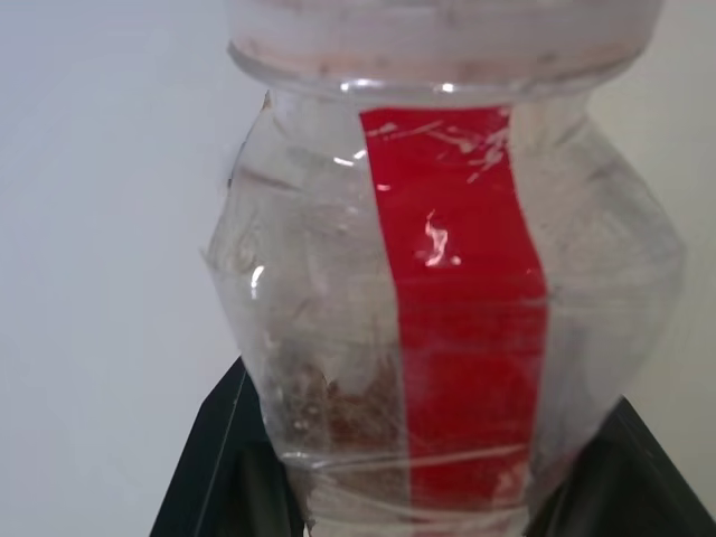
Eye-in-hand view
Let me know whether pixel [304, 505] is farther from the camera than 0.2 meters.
No
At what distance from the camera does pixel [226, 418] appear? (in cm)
It's about 6.4 centimeters away.
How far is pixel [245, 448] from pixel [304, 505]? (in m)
roughly 0.017 meters
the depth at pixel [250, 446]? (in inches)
I'd estimate 2.5 inches.
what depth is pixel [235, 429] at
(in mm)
I'd estimate 63 millimeters.
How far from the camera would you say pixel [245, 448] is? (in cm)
6.2 centimeters from the camera.
